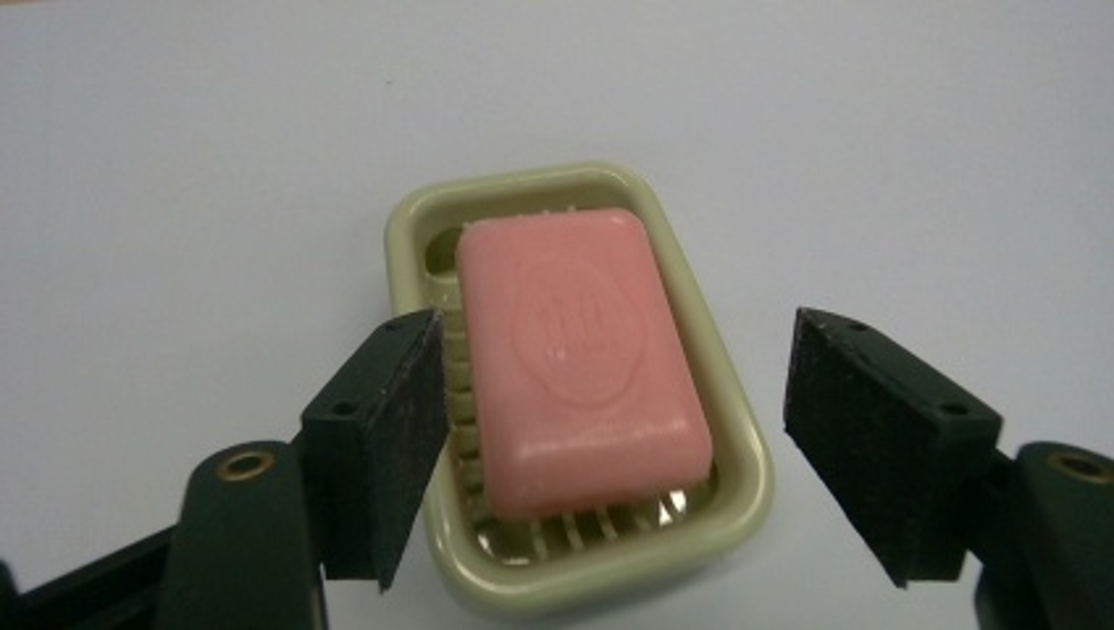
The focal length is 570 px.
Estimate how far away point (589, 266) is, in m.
0.148
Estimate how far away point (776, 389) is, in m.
0.184
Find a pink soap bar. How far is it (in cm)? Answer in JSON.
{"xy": [589, 416], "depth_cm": 12.8}
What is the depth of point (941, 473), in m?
0.069
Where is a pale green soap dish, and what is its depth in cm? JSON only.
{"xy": [532, 568], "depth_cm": 12.5}
